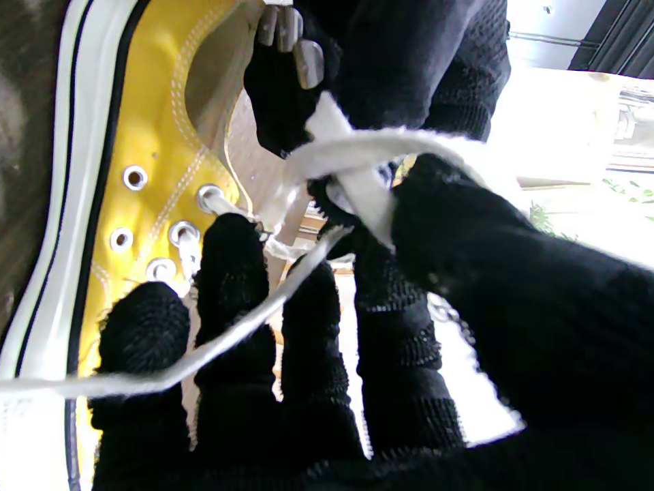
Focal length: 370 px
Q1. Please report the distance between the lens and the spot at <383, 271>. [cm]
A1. It's 11.5 cm away.

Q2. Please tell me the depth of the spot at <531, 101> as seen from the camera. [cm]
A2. It's about 68.5 cm away.

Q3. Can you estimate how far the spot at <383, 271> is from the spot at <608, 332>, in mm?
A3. Around 66 mm.

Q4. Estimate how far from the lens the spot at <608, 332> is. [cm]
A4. The spot at <608, 332> sits about 5.3 cm away.

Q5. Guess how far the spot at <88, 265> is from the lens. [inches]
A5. 5.2 in, roughly.

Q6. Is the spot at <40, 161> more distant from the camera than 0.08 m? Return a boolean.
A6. True

